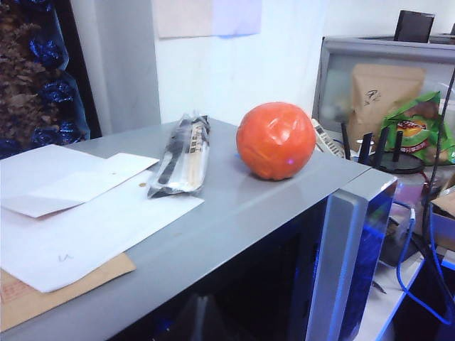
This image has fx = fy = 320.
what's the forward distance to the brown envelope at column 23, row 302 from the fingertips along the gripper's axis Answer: 50mm
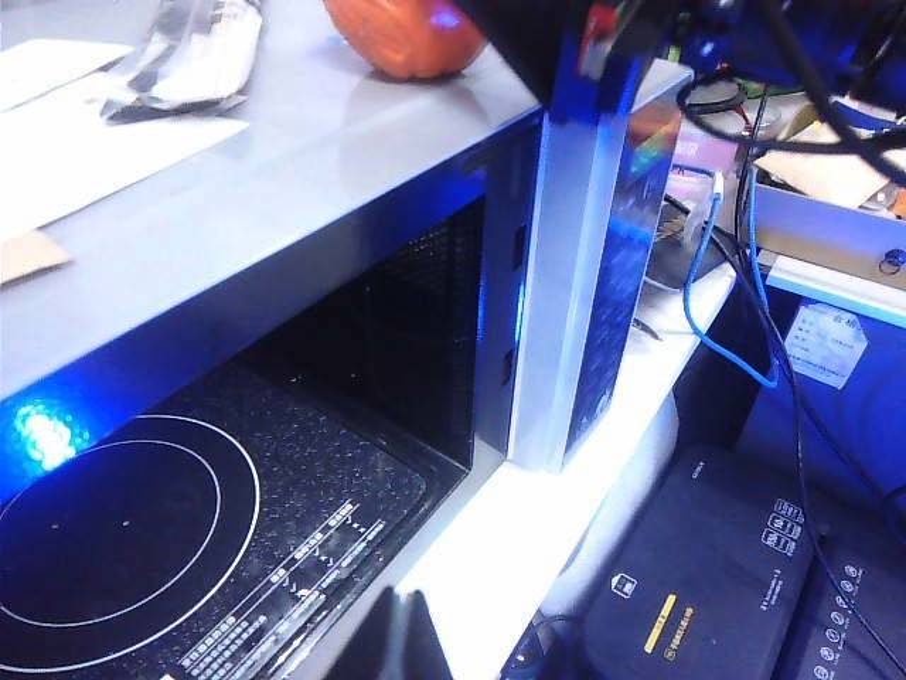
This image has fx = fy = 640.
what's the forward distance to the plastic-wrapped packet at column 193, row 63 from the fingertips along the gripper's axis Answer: 209mm
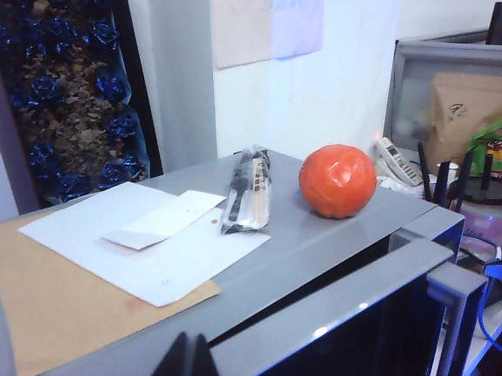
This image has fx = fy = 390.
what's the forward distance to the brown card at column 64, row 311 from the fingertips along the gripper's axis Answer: 141mm
